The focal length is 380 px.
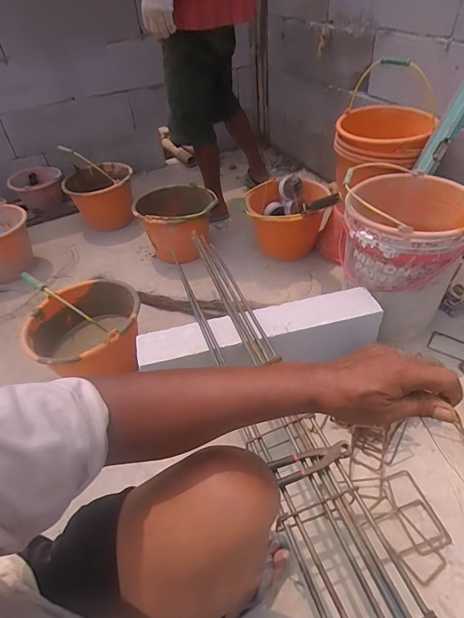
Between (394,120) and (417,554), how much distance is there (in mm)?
1212

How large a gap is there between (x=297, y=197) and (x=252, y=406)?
1.35 m

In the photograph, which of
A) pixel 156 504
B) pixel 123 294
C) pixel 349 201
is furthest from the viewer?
pixel 123 294

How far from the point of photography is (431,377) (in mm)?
324

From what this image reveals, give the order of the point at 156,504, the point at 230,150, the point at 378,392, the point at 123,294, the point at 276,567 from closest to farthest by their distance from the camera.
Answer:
the point at 378,392 < the point at 156,504 < the point at 276,567 < the point at 123,294 < the point at 230,150

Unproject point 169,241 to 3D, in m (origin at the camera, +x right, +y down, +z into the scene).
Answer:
(-0.269, -0.291, 1.620)

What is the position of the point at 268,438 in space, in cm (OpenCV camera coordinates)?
(7.8, 27.6, 80.3)

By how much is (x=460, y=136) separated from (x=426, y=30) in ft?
1.34

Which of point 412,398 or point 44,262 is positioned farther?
point 44,262

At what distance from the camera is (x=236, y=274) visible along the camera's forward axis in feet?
5.06

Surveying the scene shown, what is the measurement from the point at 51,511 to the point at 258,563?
238mm

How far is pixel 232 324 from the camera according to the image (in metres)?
1.04

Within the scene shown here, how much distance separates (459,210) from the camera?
3.462 ft

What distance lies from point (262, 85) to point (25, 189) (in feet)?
5.39

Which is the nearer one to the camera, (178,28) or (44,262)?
(178,28)

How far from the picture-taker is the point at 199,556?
0.37 m

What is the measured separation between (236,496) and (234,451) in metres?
0.06

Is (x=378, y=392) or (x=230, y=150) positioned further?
(x=230, y=150)

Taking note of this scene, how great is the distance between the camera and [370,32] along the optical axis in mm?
1407

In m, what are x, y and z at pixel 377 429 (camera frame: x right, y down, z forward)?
(0.365, 0.302, 0.946)

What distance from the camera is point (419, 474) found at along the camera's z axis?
888 millimetres

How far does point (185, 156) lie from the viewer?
108.48 inches

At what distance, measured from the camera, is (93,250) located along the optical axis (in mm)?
2044
